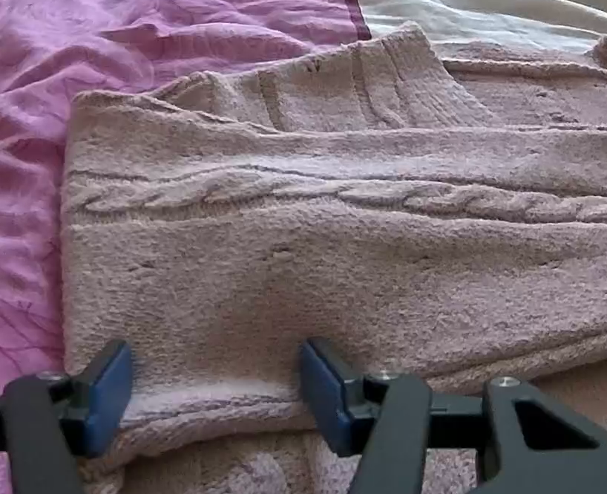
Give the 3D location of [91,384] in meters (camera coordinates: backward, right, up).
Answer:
(-0.102, -0.041, -0.028)

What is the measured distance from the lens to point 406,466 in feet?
0.24

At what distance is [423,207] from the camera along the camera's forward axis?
200 millimetres

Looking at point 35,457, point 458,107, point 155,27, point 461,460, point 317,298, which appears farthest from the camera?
point 155,27

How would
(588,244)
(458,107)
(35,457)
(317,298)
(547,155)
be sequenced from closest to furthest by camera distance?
(35,457) → (317,298) → (588,244) → (547,155) → (458,107)

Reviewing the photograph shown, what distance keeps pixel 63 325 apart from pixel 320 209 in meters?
0.10

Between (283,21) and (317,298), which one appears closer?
(317,298)

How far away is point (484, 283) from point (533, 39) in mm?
242

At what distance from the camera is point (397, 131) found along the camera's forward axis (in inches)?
9.56

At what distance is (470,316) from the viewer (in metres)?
0.17

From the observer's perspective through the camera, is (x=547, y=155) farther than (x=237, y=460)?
Yes

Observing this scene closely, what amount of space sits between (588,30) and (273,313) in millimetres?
347

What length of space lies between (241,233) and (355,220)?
39mm

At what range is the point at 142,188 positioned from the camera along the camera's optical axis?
0.670 feet

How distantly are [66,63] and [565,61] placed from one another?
30.3 cm

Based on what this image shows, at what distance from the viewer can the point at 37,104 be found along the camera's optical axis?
24.2 centimetres

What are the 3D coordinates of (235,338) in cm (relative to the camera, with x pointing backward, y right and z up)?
(-16.5, -2.0, -2.8)

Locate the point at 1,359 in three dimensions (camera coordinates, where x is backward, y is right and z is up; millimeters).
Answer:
(-161, -99, -39)

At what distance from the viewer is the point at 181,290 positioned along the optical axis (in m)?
0.17

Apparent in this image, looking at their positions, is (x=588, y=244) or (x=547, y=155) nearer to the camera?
(x=588, y=244)

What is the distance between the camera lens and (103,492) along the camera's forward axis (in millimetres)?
131

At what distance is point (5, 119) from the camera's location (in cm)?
22.9

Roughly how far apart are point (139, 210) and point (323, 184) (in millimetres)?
69
